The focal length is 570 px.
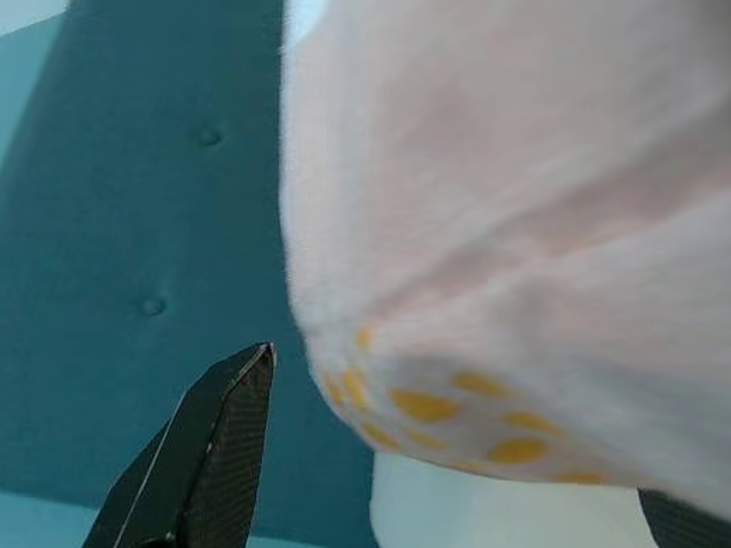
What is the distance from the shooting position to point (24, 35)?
860 millimetres

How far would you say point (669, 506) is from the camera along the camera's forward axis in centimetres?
8.5

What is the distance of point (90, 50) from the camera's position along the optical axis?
820 mm

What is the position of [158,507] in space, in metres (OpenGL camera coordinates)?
(-0.026, -0.029, -0.072)

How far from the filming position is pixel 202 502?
0.08 m

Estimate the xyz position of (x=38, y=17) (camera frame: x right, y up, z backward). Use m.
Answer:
(-0.476, 0.374, -0.867)

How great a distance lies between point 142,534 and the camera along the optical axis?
0.07 m

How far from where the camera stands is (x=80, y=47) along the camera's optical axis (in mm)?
820

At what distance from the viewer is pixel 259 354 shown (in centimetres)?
10.2

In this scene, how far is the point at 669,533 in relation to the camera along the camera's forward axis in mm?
85

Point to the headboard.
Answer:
(116, 209)
